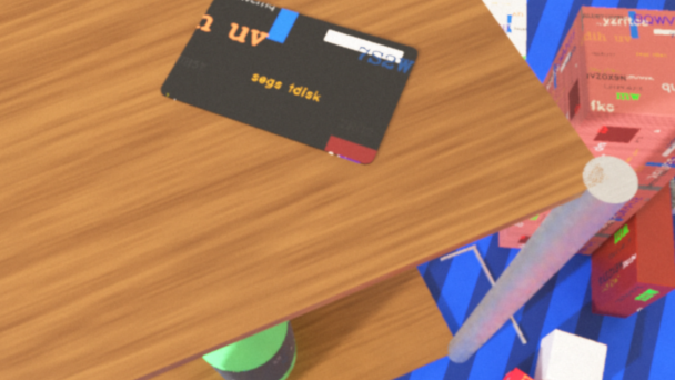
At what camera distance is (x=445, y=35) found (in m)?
0.25

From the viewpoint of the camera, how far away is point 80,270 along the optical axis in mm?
205

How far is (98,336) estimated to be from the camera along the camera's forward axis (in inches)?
7.71

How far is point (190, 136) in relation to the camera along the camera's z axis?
8.97 inches

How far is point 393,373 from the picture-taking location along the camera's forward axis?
47.0 cm

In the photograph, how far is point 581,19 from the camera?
368 mm

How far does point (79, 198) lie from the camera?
0.22 meters
